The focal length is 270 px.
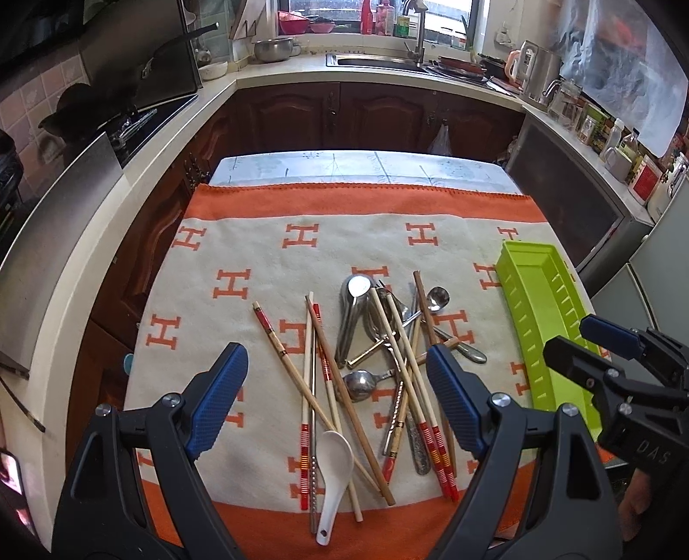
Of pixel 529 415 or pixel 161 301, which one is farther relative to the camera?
pixel 161 301

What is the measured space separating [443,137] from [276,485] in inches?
42.02

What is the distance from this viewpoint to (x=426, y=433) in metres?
0.213

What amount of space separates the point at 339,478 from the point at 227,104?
91.1cm

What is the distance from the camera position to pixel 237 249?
1.117 ft

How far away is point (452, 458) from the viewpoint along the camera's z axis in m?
0.203

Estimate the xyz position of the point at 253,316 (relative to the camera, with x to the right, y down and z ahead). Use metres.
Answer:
(-0.102, 0.042, 0.288)

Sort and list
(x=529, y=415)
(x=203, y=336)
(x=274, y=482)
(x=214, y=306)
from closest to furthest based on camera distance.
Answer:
(x=529, y=415) → (x=274, y=482) → (x=203, y=336) → (x=214, y=306)

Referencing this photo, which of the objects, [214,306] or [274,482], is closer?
[274,482]

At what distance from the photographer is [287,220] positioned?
37.6 centimetres

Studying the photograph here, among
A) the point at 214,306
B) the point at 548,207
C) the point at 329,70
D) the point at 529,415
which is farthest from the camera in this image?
the point at 548,207

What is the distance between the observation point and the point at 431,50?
929mm

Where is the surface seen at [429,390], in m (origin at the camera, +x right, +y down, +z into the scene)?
(0.088, 0.114, 0.249)

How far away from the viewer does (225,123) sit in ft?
2.162

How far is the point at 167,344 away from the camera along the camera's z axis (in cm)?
25.6

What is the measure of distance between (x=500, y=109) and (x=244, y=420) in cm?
117.7

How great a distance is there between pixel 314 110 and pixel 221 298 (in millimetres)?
753

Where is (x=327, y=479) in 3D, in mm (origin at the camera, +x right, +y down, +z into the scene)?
(-14, 183, 194)

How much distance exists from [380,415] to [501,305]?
0.212 m

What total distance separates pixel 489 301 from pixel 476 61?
1.428 meters

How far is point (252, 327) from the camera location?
0.918ft

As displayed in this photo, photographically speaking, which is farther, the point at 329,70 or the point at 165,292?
the point at 329,70

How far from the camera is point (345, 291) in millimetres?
297
